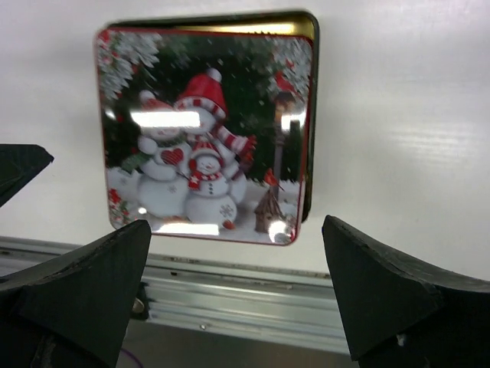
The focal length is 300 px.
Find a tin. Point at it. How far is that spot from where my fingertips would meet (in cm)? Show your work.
Where the fingertips would meet: pixel (235, 225), depth ≈ 14.9 cm
Tin: pixel (208, 99), depth ≈ 22.8 cm
Ahead = object depth - fingertip depth = 22.8 - 14.9 = 7.9 cm
Right of the fingertips ≈ -2.3 cm
Down from the fingertips ≈ -8.5 cm
Total distance = sqrt(ahead^2 + right^2 + down^2) = sqrt(7.9^2 + (-2.3)^2 + (-8.5)^2) = 11.8 cm
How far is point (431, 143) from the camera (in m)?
0.268
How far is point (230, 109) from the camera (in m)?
0.228
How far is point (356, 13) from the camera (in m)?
0.241
